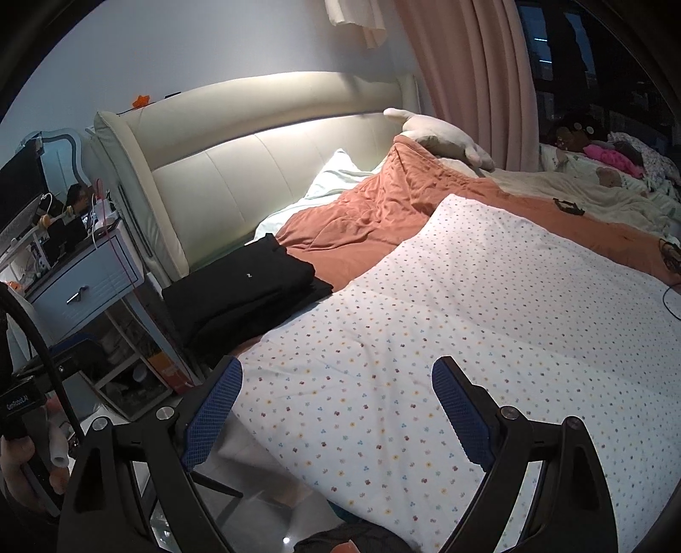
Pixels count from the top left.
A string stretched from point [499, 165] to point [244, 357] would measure 1478 millimeters.
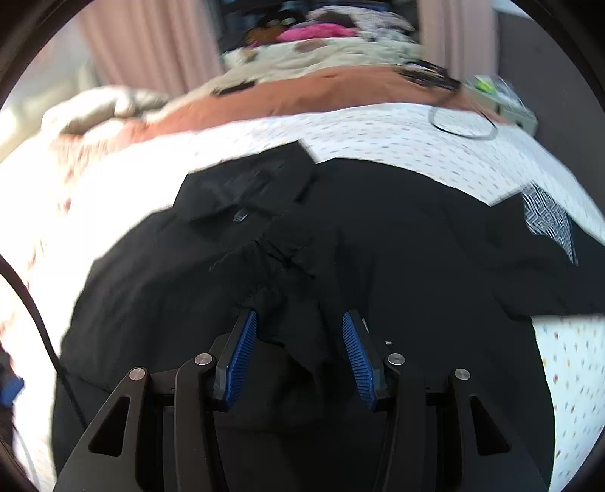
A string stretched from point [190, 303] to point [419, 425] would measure 196 millimeters.
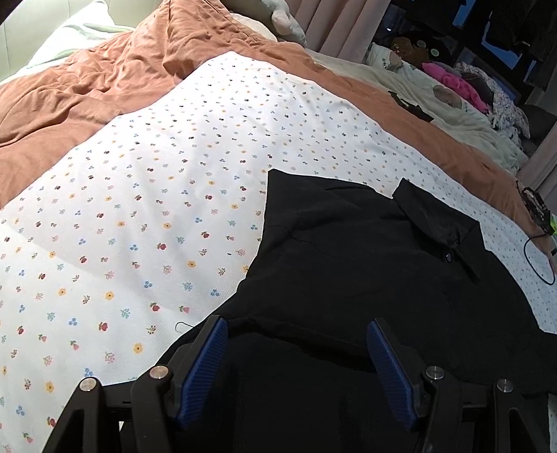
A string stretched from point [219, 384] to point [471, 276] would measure 335 millimeters.
